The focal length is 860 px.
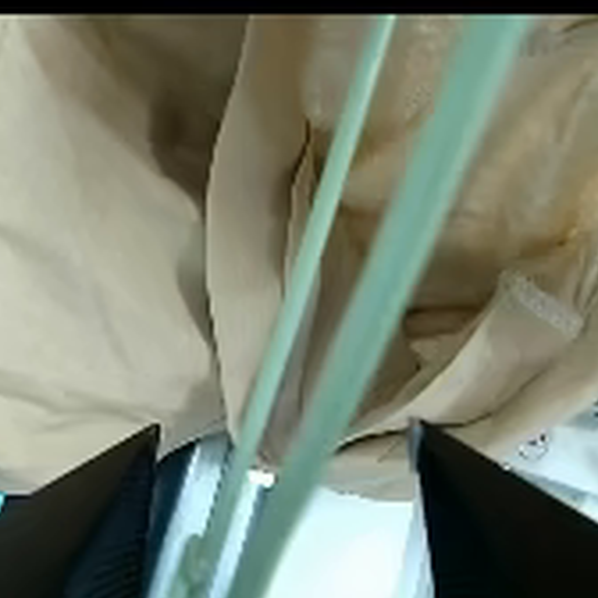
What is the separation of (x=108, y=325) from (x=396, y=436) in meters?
0.119

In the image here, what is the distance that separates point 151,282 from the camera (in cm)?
29.5

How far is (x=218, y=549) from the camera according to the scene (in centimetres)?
32.1

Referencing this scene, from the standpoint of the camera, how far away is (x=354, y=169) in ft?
1.150

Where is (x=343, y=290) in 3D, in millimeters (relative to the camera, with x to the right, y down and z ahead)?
(17, -3, 338)

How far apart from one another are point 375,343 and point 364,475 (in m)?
0.052

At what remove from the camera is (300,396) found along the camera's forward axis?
323mm

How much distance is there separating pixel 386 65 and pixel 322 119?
0.033 m

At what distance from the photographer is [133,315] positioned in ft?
0.954

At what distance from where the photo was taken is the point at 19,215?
27.6cm

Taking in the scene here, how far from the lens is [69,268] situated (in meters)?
0.282

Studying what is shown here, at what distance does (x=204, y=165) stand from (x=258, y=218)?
2.8 centimetres

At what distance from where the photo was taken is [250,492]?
12.92 inches

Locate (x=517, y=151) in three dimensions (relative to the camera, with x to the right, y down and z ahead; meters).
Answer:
(0.084, -0.057, 0.335)

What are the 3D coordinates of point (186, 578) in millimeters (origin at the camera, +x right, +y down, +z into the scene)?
(-42, 105, 315)

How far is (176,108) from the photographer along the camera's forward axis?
0.317m

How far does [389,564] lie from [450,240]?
0.445 feet

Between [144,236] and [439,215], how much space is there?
0.118m
